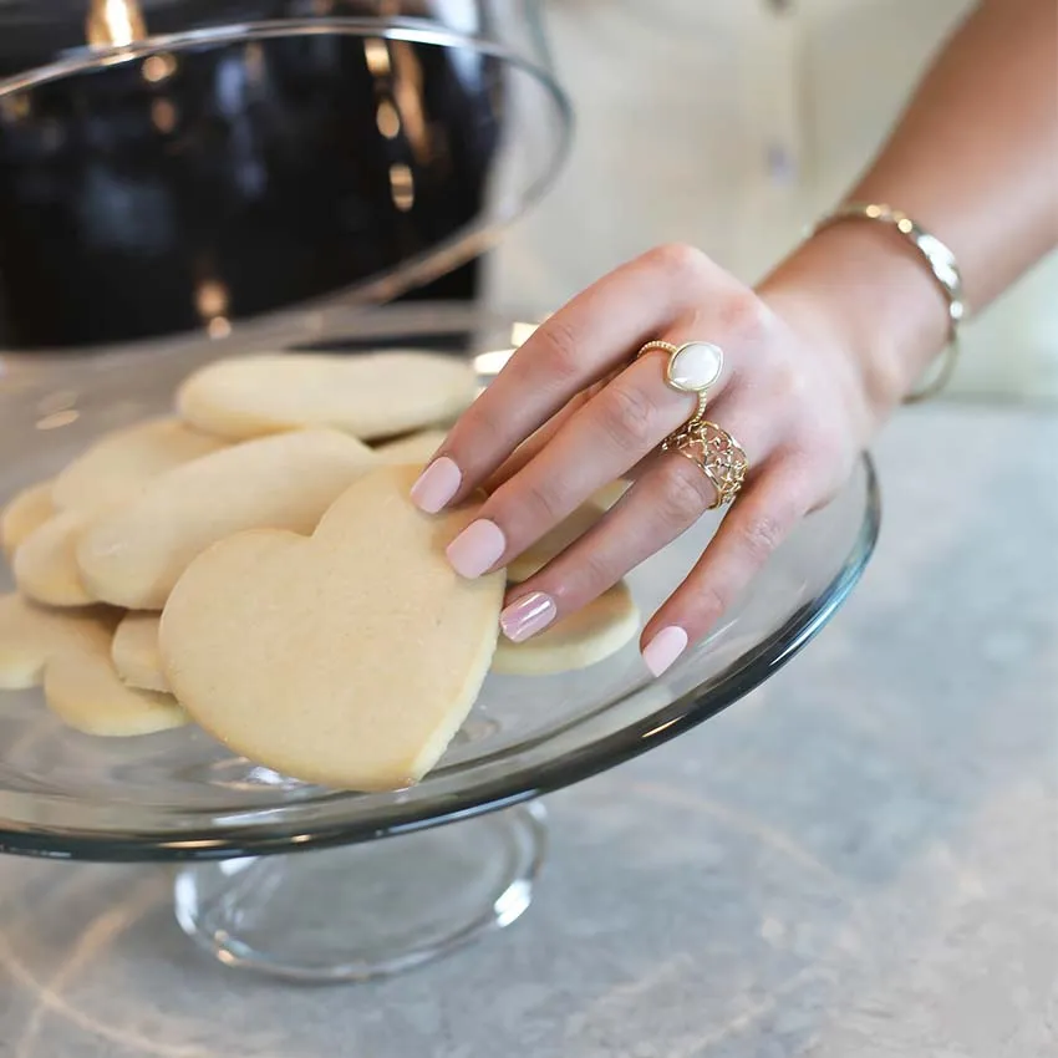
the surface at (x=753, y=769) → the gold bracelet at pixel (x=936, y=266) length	149 mm.
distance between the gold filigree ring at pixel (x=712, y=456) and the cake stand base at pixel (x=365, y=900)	147 mm.
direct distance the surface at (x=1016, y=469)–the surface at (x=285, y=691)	363 mm.
